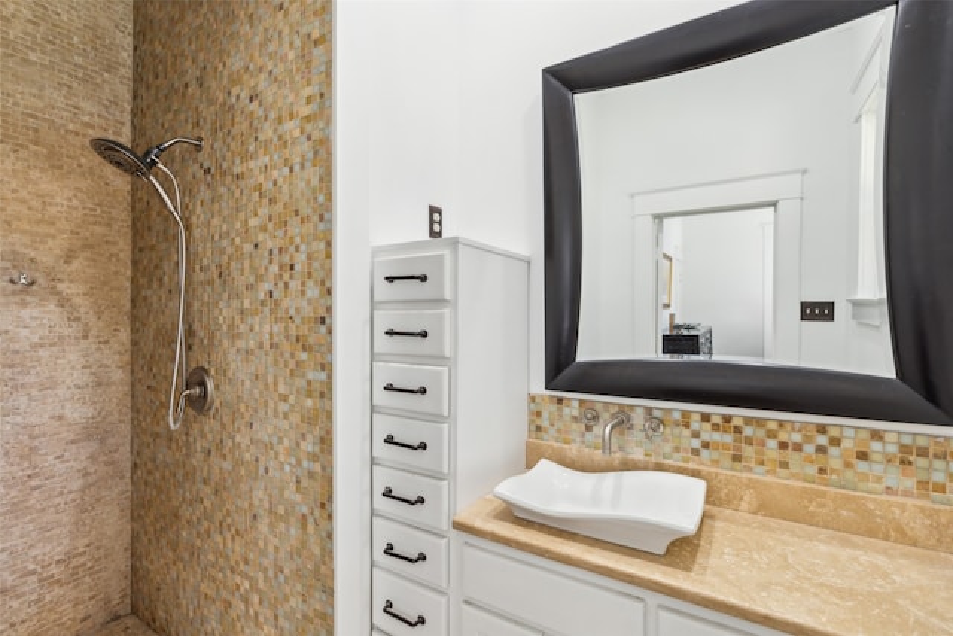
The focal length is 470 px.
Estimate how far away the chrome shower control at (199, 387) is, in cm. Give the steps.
Edge pixels: (199, 366), (199, 414)
Actual span ≈ 17.2 cm
Apparent span = 414 - 366 = 48 px
Distance = focal length × actual span / apparent span = 470 × 17.2 / 48 = 168.4 cm
